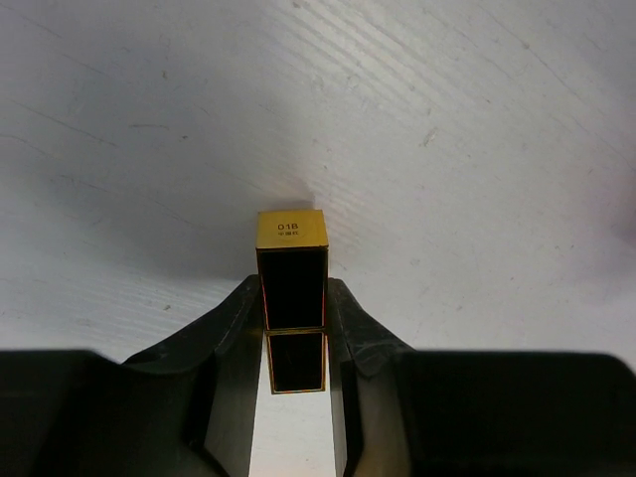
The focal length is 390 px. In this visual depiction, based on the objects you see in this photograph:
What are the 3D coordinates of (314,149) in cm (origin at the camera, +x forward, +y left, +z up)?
(13.4, -0.1, 3.2)

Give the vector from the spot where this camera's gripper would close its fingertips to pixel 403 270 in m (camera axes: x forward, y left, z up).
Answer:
(0.020, -0.046, 0.004)

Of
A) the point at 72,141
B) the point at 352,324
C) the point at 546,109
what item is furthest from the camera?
the point at 546,109

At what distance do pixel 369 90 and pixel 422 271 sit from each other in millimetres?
82

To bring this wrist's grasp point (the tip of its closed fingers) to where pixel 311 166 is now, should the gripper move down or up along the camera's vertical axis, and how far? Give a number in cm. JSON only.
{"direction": "up", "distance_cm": 4.3}

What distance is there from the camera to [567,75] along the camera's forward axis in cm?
13.6

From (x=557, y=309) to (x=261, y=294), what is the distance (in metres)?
0.163

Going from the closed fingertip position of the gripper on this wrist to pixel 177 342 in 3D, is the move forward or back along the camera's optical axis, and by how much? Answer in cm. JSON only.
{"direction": "back", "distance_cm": 6.5}

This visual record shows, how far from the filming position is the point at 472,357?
0.111 feet

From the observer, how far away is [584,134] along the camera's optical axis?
150mm

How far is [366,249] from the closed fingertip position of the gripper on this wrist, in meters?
0.033

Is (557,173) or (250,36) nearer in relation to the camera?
(250,36)

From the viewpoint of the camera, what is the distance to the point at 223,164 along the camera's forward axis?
0.429 feet

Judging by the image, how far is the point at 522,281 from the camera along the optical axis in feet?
0.611

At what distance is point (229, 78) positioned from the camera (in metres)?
0.118

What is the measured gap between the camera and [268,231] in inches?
5.10

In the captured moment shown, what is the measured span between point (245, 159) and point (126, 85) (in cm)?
4.1

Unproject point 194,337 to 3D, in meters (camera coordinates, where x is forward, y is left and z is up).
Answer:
(0.087, 0.026, -0.021)

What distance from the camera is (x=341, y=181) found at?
142mm

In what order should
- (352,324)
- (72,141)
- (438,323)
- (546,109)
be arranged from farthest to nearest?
(438,323)
(546,109)
(72,141)
(352,324)

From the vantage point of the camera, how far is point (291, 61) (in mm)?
118

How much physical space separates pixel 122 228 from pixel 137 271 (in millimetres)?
19

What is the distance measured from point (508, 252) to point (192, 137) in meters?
0.142

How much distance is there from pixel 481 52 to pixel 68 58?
0.126 metres

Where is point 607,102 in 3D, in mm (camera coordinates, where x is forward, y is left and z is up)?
(145, -111, 52)

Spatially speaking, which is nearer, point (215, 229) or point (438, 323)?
point (215, 229)
